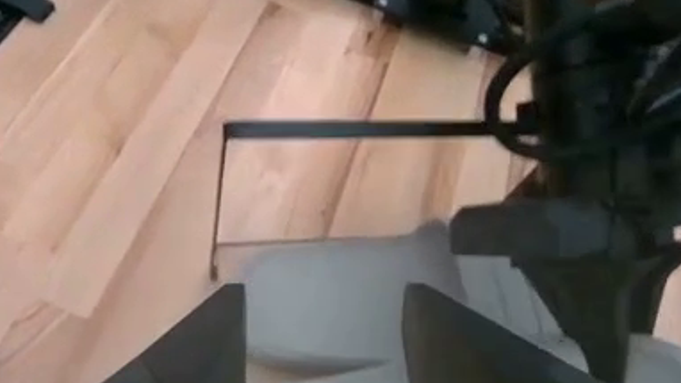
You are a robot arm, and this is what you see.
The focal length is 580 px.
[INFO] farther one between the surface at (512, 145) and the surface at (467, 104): the surface at (467, 104)
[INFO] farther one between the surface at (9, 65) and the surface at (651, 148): the surface at (9, 65)
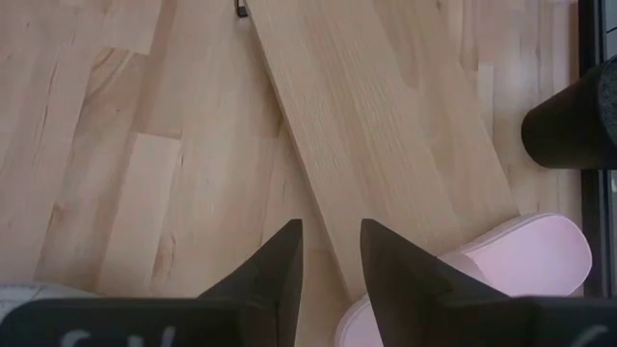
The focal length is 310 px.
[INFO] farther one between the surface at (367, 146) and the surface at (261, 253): the surface at (367, 146)
